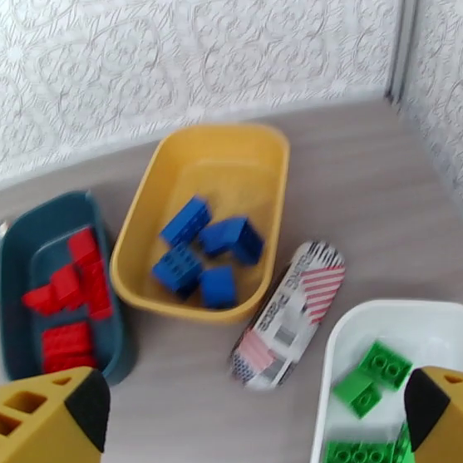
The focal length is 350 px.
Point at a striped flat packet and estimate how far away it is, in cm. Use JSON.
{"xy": [291, 314], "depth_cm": 32.3}
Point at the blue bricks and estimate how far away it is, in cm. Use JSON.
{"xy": [219, 236], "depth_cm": 38.5}
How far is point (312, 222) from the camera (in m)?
0.42
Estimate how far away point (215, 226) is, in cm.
39.5
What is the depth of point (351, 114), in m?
0.52
